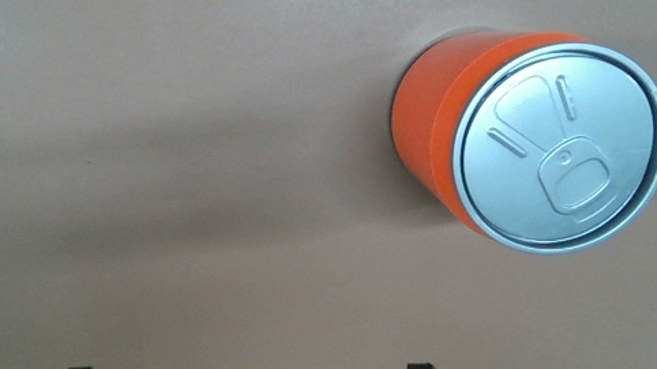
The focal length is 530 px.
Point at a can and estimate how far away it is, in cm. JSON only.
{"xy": [536, 134], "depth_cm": 39.5}
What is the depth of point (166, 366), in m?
0.680
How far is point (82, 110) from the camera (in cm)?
59.4
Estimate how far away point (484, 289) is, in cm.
64.9
